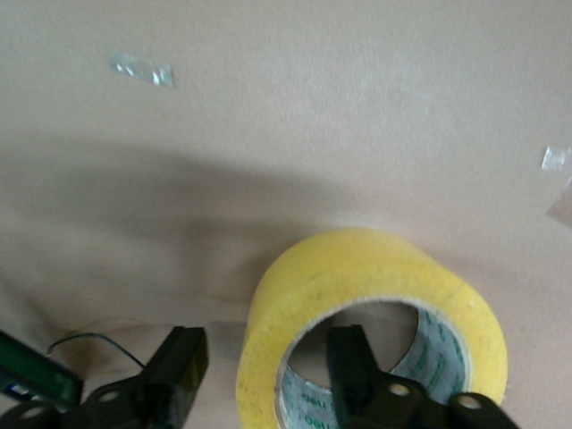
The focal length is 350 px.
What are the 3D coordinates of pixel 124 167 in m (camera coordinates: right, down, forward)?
(-0.078, -0.024, 0.163)

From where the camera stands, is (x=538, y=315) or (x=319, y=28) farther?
(x=538, y=315)

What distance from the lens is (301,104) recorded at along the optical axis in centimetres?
16.0

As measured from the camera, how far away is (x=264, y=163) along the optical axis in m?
0.165

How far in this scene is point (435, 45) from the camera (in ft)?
0.512

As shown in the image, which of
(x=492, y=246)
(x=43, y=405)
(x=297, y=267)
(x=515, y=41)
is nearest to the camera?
(x=43, y=405)

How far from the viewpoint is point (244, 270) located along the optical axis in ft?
0.579

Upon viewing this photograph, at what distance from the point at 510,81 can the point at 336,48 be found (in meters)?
0.083

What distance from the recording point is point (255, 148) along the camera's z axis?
164mm

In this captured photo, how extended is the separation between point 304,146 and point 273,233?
0.045 m

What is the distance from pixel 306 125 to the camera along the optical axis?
0.533 ft

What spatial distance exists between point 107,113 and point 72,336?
0.117m

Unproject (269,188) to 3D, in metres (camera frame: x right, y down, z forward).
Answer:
(-0.009, -0.015, 0.168)

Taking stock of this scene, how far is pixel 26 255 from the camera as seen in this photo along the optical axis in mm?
171

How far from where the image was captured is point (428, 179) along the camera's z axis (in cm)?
17.0

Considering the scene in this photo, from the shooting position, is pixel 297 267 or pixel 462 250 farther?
pixel 462 250

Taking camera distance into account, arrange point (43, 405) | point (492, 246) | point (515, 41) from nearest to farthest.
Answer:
point (43, 405), point (515, 41), point (492, 246)

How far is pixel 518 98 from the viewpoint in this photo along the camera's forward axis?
16.2 cm

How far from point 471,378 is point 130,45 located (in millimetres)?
196

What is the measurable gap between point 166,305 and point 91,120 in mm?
97

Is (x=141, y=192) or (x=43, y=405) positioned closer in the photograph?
(x=43, y=405)

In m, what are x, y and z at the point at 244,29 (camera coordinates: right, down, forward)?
(-0.020, -0.084, 0.153)

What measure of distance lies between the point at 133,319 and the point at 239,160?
0.329 feet
